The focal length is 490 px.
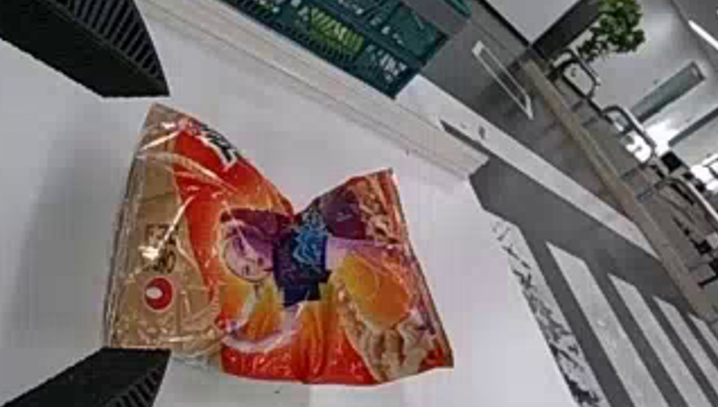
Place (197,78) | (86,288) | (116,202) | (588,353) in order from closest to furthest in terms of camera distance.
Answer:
(86,288) < (116,202) < (197,78) < (588,353)

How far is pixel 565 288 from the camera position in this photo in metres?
3.04

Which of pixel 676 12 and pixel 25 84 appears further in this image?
pixel 676 12

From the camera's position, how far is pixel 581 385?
7.688ft

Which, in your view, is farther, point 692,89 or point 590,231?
point 692,89

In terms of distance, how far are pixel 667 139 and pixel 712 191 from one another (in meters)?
1.46

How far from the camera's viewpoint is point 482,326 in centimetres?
49.5

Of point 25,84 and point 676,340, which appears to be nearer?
point 25,84

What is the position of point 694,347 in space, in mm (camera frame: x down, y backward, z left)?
(1261, -4318, -2936)

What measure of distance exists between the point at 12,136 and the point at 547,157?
17.194 ft

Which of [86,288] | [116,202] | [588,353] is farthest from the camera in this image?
[588,353]

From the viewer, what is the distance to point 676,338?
410.6 centimetres

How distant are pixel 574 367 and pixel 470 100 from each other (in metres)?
2.62

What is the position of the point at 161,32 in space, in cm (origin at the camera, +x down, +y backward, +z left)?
(-15.5, -44.3, 18.0)

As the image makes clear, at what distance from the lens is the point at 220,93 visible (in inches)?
17.46

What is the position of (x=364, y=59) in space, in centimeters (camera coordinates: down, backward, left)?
(-18.8, -65.2, -0.7)

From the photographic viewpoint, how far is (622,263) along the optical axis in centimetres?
442.5

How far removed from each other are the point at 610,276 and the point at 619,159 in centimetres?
442.6

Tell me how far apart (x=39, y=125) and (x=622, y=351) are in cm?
339.7

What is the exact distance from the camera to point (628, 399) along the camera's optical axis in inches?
103.59

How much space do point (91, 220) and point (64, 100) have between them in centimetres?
9.7

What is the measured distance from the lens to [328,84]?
560mm

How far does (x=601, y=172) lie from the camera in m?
6.58
